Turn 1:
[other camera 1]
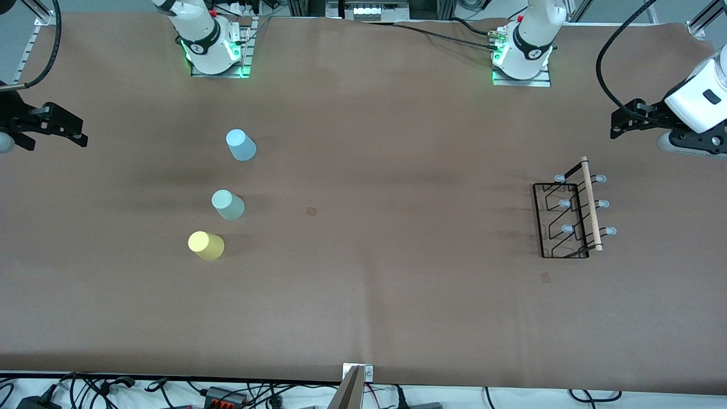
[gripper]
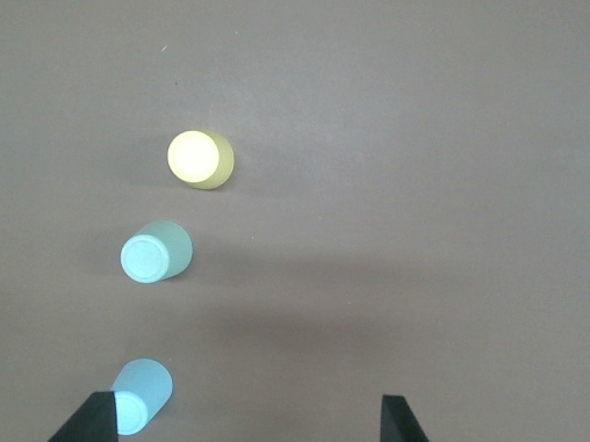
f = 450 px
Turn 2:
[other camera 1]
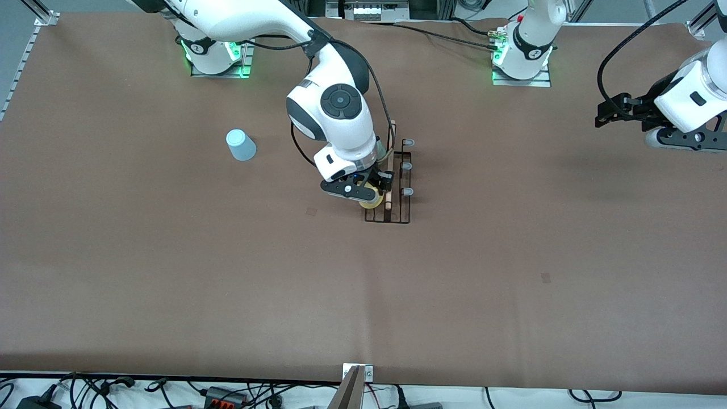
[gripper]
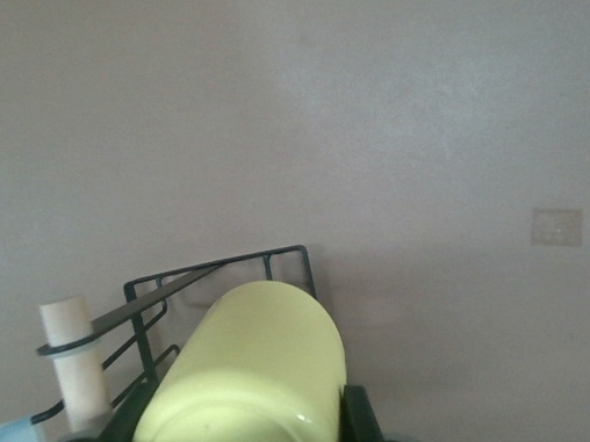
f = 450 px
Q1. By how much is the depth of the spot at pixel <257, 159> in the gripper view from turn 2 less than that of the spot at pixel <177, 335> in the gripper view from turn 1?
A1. 29.3 cm

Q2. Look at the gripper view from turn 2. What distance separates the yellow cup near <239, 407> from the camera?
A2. ~11.3 cm

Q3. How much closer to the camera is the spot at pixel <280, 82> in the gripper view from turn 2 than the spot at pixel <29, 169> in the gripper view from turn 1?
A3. 27.1 cm

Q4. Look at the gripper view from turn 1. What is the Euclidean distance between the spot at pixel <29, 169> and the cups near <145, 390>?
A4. ~32.0 cm

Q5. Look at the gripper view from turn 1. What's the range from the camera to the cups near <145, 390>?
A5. ~54.3 cm

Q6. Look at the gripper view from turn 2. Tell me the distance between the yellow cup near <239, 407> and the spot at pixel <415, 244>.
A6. ~20.8 cm

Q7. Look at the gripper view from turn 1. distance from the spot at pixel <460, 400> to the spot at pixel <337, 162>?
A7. ~37.0 cm

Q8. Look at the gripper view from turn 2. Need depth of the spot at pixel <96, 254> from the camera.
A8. ~32.1 cm

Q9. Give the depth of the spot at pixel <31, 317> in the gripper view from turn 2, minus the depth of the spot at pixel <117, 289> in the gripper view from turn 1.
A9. -26.0 cm

